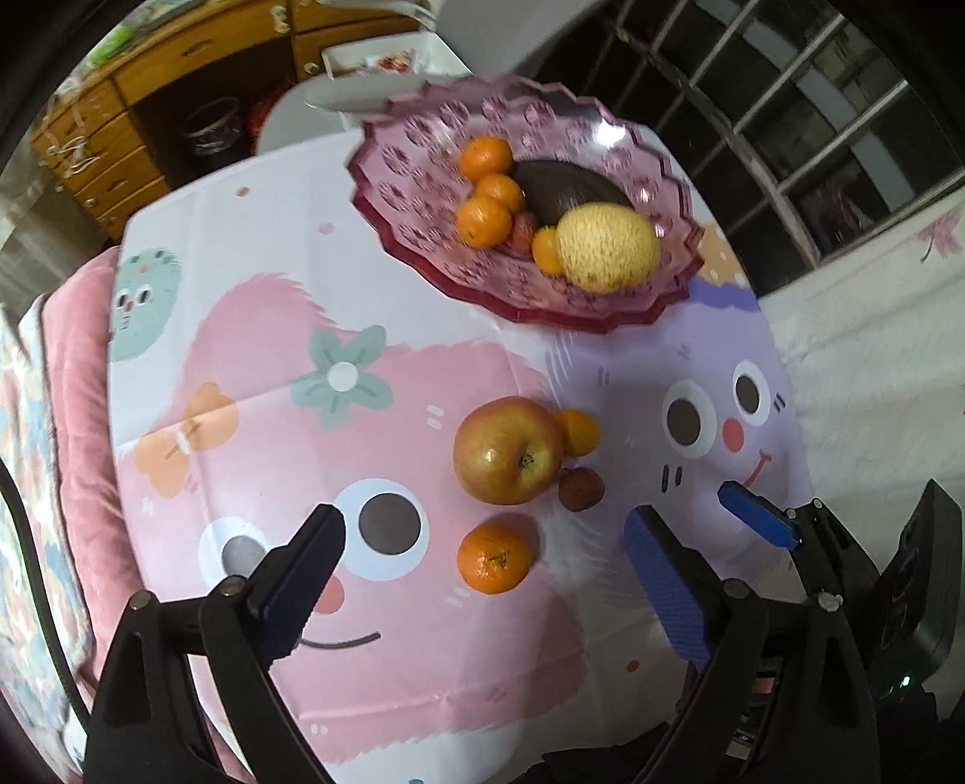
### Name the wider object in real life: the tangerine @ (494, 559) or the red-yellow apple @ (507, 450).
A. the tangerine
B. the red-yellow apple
B

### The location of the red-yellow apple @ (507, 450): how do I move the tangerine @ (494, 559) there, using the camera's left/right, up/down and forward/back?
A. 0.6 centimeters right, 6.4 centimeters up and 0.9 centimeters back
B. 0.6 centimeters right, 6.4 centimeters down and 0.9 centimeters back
A

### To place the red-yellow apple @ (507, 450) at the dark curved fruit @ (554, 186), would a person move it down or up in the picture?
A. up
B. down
A

